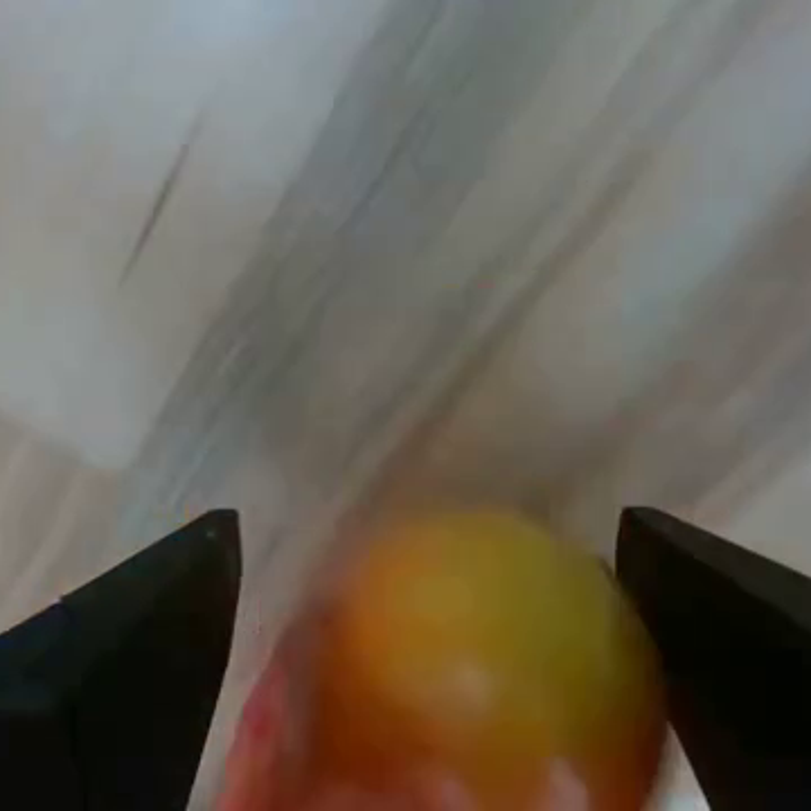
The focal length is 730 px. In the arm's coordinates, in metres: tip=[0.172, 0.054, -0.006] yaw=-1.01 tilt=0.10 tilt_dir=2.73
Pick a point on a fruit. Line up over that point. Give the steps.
Fruit: pixel (483, 656)
Spot straight below the gripper: (441, 539)
Error right in the image ≈ 0.004 m
Error up in the image ≈ 0.003 m
Image right, in the arm's axes = (cos(yaw), sin(yaw)) = (cos(-1.01), sin(-1.01)) = (0.532, -0.847)
Image up, in the arm's axes = (-sin(yaw), cos(yaw)) = (0.847, 0.532)
Move = error right × image right + error up × image up = 0.004 × (0.532, -0.847) + 0.003 × (0.847, 0.532) = (0.005, -0.002) m
Target = tip + move = (0.172, 0.054) + (0.005, -0.002) = (0.177, 0.052) m
Distance to move = √(0.005² + (-0.002)²) = 0.005 m
Already lined up (within 0.02 m)? 0.005 < 0.02, so yes
